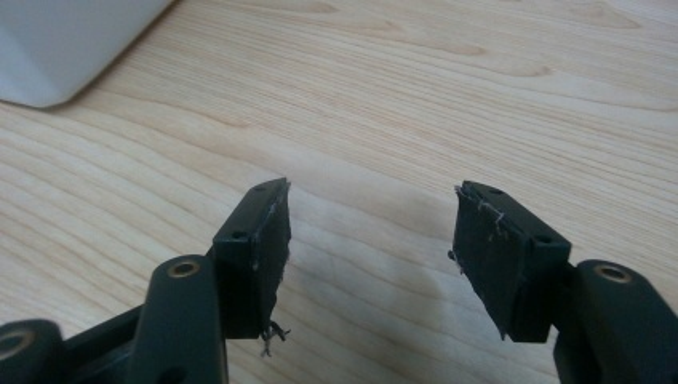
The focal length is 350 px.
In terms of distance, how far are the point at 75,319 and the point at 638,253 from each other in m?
0.20

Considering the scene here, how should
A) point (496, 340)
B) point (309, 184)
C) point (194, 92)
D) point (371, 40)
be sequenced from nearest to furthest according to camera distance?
point (496, 340), point (309, 184), point (194, 92), point (371, 40)

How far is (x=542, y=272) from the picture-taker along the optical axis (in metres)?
0.07

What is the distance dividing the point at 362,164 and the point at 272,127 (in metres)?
0.04

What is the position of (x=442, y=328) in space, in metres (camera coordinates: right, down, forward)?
(0.034, 0.044, 0.111)

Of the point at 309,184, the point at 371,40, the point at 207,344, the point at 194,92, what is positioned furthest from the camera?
the point at 371,40

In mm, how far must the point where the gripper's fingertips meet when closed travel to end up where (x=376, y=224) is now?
18

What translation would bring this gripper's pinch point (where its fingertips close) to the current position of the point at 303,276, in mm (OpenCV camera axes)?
(-21, 20, 5)

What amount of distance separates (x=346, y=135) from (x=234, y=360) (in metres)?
0.10

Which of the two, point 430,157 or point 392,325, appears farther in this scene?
point 430,157

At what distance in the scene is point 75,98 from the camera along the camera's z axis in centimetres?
15.3

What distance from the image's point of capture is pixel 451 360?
0.349 feet

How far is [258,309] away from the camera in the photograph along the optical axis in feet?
0.24

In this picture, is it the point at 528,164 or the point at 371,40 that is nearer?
the point at 528,164

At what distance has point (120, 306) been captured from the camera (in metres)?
0.11

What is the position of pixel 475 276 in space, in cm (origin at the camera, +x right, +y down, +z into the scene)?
(3.5, 2.1, 8.7)

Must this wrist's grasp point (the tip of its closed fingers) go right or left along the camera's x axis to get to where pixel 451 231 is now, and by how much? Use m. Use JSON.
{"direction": "right", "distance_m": 0.034}

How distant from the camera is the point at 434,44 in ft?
0.60

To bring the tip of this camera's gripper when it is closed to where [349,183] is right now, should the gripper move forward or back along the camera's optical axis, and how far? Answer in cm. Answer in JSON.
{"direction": "forward", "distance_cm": 2.5}

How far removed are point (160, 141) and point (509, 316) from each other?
5.46 inches

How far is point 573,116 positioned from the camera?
0.528ft

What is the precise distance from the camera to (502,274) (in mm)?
76

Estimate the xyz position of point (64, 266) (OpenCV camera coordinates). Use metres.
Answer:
(-0.092, 0.025, 0.115)

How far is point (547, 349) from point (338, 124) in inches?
4.44

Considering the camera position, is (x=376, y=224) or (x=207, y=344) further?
(x=376, y=224)

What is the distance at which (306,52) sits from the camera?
6.91 inches

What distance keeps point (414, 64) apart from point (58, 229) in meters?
0.17
